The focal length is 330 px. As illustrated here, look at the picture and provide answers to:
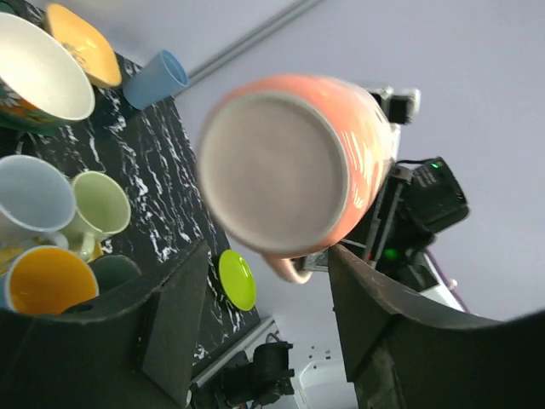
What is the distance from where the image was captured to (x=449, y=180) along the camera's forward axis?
30.7 cm

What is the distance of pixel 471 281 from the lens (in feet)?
2.453

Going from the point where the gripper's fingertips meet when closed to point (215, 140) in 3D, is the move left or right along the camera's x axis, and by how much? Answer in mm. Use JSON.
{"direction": "left", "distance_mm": 23}

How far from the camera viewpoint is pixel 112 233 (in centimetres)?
41.9

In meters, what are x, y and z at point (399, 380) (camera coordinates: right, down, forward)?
(0.027, 0.037, 0.070)

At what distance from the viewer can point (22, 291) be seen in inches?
13.00

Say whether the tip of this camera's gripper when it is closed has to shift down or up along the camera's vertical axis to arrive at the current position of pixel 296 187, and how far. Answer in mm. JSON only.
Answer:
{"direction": "up", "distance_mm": 28}

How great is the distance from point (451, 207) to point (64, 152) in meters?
0.543

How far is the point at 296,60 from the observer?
0.888 metres

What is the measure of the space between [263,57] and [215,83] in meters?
0.161

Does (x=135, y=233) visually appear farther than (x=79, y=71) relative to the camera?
Yes

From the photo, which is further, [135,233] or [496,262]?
[496,262]

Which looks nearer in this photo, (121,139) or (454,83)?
(121,139)

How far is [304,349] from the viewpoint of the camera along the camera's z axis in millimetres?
575

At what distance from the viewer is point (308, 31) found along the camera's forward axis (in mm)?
878

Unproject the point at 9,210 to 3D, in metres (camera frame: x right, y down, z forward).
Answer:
(-0.299, 0.004, 0.372)

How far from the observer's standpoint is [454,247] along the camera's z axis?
2.490ft

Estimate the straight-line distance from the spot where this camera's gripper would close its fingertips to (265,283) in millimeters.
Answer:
794

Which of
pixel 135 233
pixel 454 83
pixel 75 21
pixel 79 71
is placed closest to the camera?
pixel 79 71

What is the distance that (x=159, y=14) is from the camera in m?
0.739

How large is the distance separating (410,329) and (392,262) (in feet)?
0.990

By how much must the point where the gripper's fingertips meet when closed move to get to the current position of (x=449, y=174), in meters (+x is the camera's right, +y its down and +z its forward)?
(0.166, -0.051, 0.159)

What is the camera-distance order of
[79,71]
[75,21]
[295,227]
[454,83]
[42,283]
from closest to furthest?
1. [295,227]
2. [42,283]
3. [79,71]
4. [75,21]
5. [454,83]

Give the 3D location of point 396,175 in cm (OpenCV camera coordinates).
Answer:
(9.7, -2.5, 26.3)

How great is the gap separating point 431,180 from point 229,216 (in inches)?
9.22

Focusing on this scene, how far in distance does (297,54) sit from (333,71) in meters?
0.111

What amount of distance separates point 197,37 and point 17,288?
0.745 m
